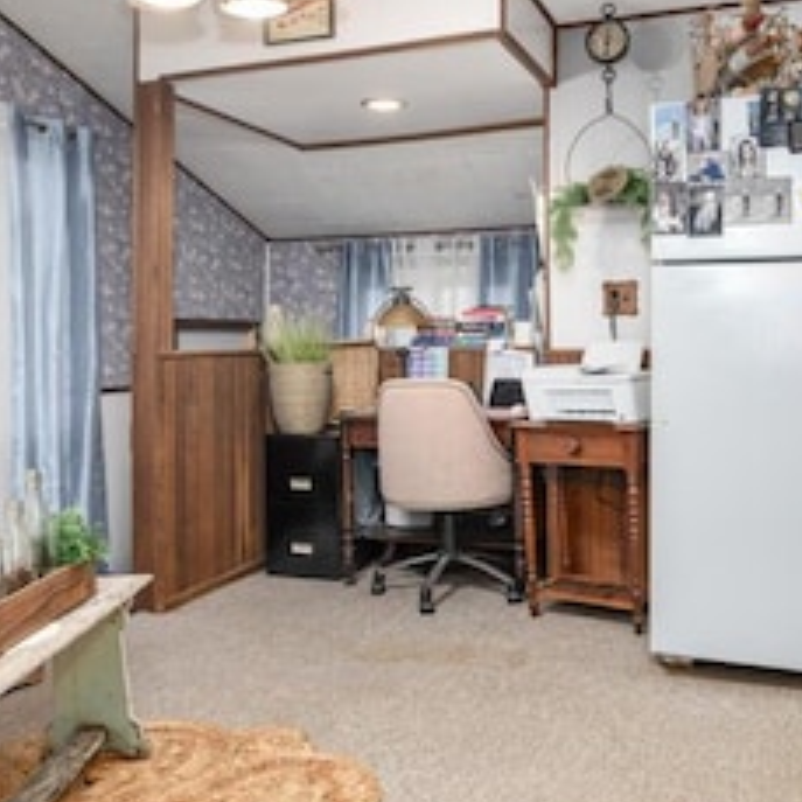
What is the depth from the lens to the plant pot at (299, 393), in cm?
430.5
